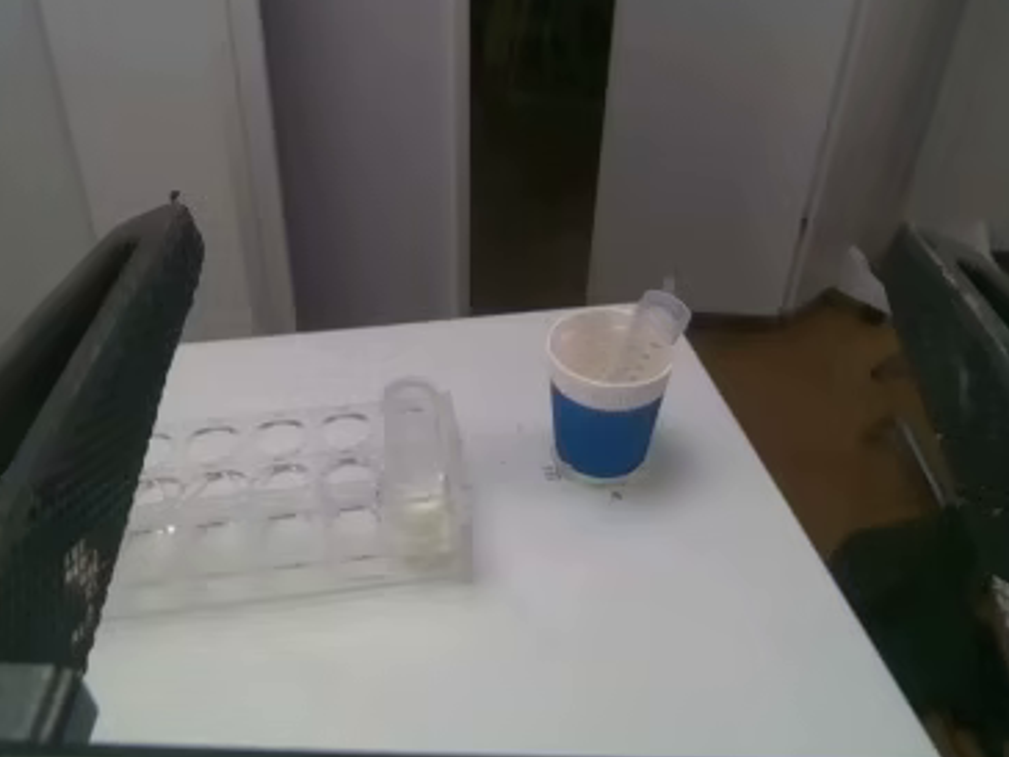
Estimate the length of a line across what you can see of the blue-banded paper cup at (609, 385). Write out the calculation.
True size ≈ 10.5 cm
Opposite edges: (609, 308), (609, 479)
Size in pixels = 479 − 308 = 171 px
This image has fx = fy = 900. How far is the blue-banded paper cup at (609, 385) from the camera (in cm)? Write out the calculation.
Distance from the camera = focal length × true size / size in pixels = 900 × 10.5 / 171 = 55.3 cm
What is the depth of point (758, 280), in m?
1.76
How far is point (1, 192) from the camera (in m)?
1.34
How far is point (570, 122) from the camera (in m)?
2.74
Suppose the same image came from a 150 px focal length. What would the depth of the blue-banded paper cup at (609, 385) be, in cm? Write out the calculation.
Distance from the camera = focal length × true size / size in pixels = 150 × 10.5 / 171 = 9.2 cm
